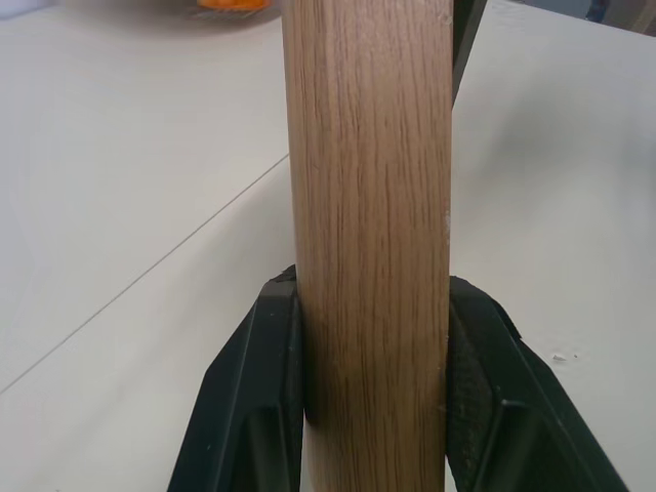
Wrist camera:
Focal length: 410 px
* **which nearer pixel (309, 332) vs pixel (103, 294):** Pixel (309, 332)
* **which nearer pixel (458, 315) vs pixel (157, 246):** Pixel (458, 315)
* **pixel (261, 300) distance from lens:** 79 millimetres
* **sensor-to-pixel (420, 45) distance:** 72 millimetres
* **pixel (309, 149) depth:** 75 millimetres
